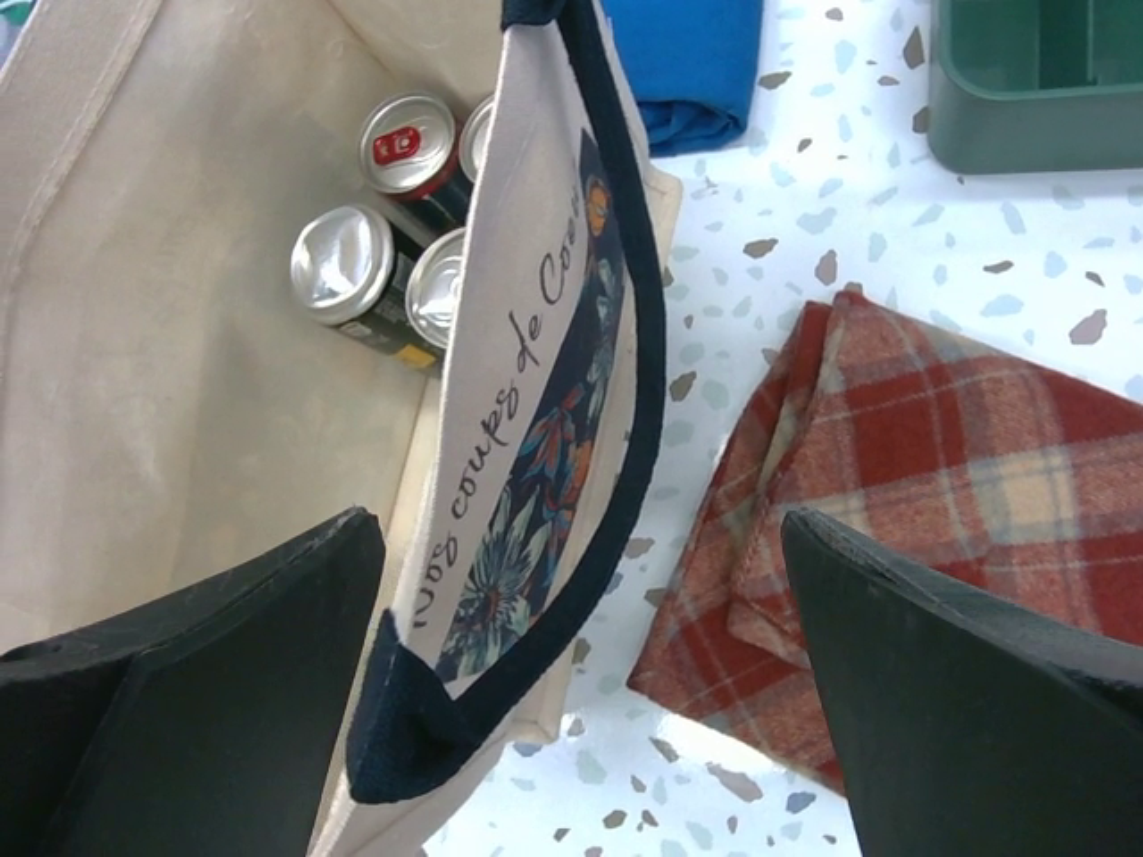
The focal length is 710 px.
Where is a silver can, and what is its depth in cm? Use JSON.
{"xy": [434, 284], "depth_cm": 29.4}
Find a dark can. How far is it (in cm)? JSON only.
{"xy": [411, 147], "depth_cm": 32.4}
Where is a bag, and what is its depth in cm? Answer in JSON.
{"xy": [188, 424], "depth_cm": 30.3}
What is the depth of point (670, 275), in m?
0.421
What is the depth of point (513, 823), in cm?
39.6
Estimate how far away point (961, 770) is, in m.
0.077
